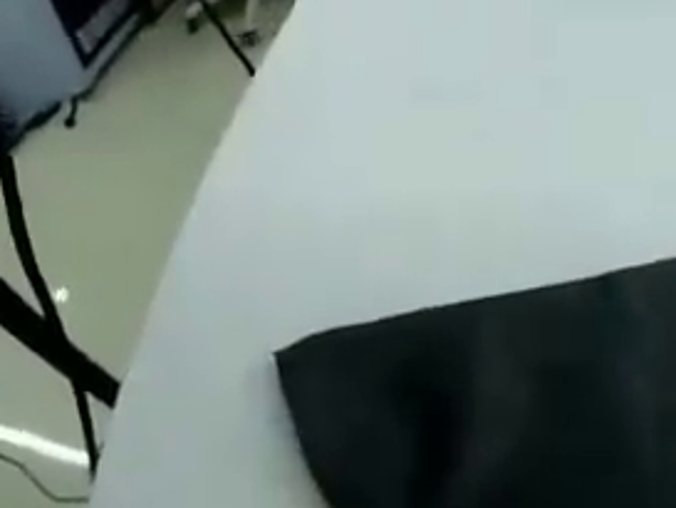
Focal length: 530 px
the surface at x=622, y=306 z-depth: 14.1 cm
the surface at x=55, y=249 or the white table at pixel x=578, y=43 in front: the white table at pixel x=578, y=43
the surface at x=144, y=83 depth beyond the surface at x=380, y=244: 155.7 cm
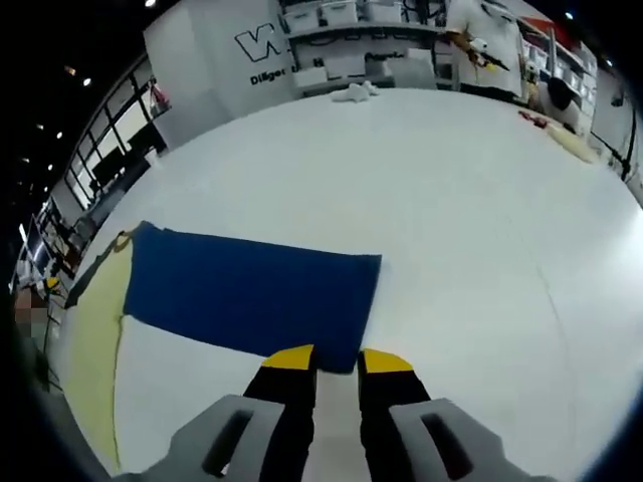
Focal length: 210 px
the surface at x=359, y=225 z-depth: 19.4 cm
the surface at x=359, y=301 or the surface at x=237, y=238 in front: the surface at x=359, y=301
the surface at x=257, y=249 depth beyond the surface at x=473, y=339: 8.0 cm
